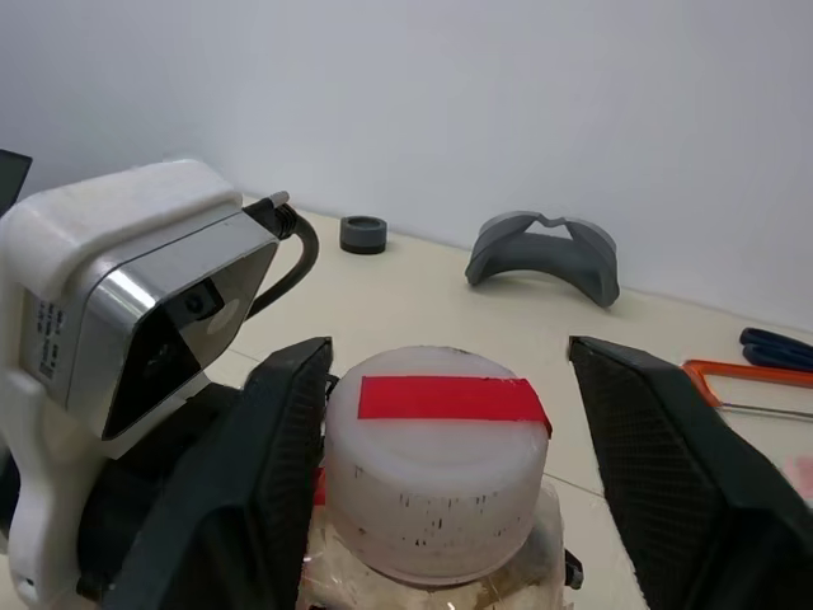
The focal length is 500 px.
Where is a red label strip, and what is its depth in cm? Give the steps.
Position in the image: (487, 399)
Endpoints: (361, 392), (541, 407)
Span in the image = sqrt((541 - 361)^2 + (407 - 392)^2) = 181 px
Real span ≈ 3.4 cm
Distance from the camera = focal length * real span / span in the image = 500 * 3.4 / 181 = 9.4 cm
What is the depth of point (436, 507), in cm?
8.0
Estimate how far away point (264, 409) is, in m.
0.070
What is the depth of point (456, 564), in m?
0.086
